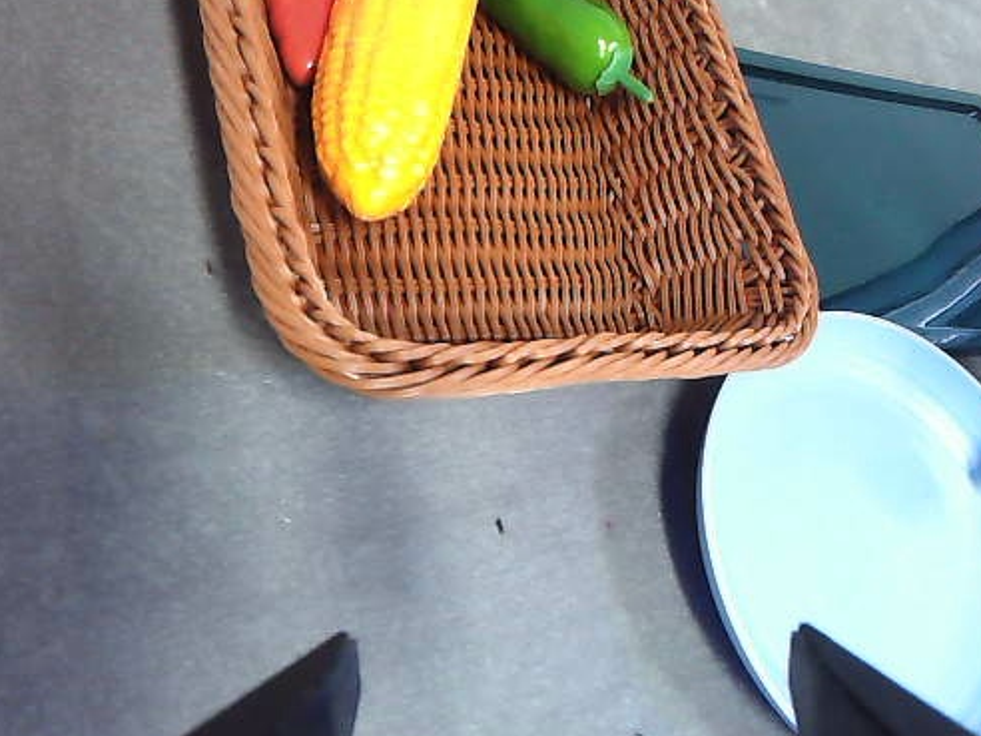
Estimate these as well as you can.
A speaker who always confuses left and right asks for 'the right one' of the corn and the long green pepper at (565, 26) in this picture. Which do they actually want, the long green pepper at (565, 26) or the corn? The corn.
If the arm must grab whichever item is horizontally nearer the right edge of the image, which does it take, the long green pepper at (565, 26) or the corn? The long green pepper.
